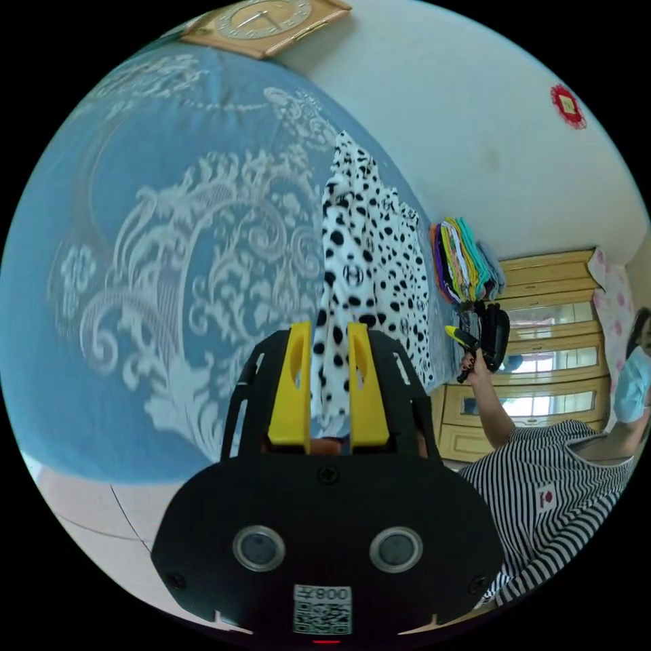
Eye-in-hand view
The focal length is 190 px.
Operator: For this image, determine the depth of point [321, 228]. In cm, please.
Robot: Close to 42.4 centimeters.
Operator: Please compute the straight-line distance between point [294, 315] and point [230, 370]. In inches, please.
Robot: Around 6.0 inches, point to point.
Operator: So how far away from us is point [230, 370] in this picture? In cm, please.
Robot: Estimated at 25.4 centimeters.
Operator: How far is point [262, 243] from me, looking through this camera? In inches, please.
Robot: Maybe 12.1 inches.
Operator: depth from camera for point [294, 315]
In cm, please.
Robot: About 34.9 centimeters from the camera.
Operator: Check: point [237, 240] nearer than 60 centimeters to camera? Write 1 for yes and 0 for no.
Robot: 1
